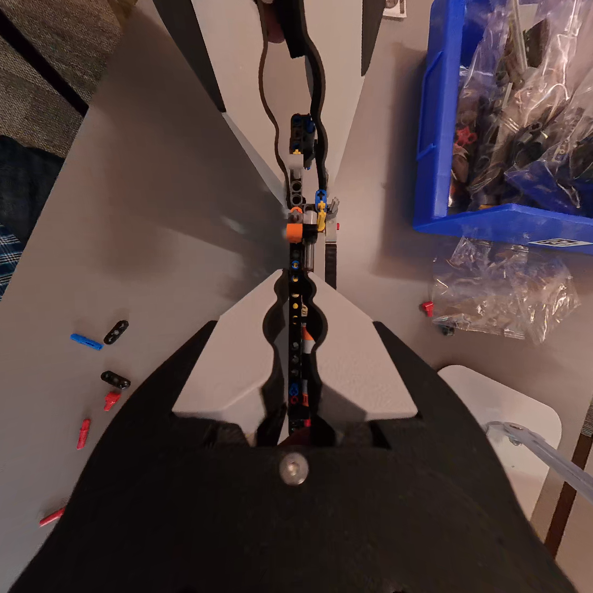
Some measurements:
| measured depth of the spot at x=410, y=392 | 69 mm |
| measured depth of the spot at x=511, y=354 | 268 mm |
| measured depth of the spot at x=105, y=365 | 214 mm |
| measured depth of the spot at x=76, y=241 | 210 mm |
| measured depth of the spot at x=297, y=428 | 141 mm |
